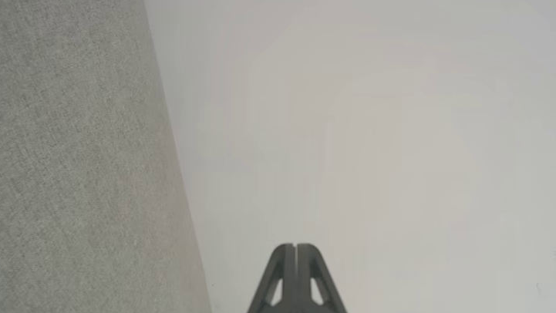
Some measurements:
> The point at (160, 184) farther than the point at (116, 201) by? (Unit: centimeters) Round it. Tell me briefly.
The point at (160, 184) sits 7 centimetres further back.
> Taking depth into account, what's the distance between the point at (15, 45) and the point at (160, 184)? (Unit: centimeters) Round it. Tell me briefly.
It's about 16 centimetres.
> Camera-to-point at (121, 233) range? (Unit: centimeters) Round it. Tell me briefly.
26 centimetres from the camera.
